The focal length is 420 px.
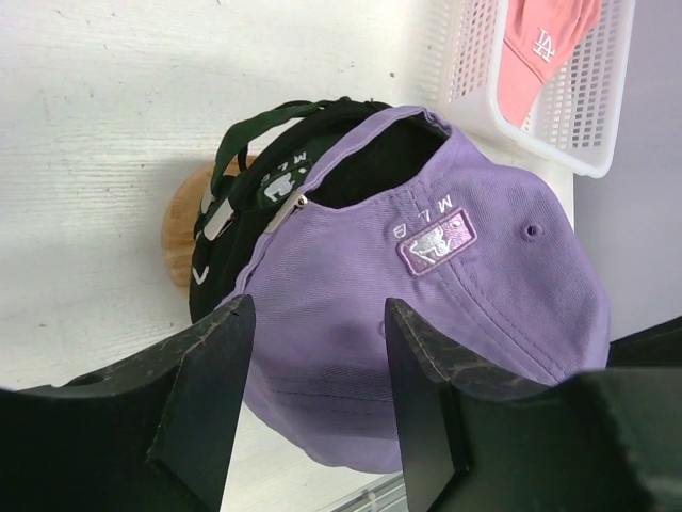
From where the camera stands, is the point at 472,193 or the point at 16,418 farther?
the point at 472,193

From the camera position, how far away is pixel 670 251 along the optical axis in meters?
0.648

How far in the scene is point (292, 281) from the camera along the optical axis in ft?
0.522

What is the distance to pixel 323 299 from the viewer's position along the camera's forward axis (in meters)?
0.159

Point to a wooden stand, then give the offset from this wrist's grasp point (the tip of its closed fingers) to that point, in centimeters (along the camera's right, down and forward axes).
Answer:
[183,219], offset (-12.3, -5.2, 20.9)

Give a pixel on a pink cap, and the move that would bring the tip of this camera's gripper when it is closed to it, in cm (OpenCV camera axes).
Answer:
[544,37], offset (27.2, -29.7, 37.4)

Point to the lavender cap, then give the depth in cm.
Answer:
(448, 277), 17.1 cm

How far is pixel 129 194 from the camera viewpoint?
1.133 feet

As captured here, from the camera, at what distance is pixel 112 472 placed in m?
0.060

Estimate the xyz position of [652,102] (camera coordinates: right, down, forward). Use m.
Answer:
(0.497, -0.244, 0.643)

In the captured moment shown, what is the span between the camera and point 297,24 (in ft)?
1.364

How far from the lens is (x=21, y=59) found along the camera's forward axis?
0.989 ft

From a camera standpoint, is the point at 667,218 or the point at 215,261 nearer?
the point at 215,261

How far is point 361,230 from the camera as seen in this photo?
16.4 centimetres

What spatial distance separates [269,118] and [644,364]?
22.9 cm

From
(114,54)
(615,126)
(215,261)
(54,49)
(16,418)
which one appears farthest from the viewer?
(615,126)

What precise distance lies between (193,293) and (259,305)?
0.078 metres

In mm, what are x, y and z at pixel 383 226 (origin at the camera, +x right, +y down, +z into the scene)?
(20, -13, 167)

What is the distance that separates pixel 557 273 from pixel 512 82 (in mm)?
431

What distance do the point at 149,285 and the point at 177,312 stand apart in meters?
0.034
